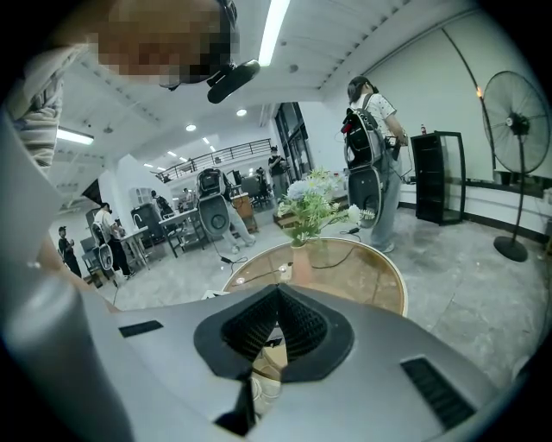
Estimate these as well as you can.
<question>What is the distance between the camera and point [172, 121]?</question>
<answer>1.85 m</answer>
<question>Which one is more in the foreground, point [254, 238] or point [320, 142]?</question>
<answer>Point [254, 238]</answer>
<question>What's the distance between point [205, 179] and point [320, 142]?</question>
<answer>3.36 m</answer>
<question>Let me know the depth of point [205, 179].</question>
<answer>1.36 m</answer>
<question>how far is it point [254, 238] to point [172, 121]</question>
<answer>2.96 m</answer>
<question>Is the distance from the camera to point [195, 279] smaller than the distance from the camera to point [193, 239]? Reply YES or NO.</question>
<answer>YES</answer>
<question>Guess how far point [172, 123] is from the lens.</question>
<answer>1.89 m</answer>
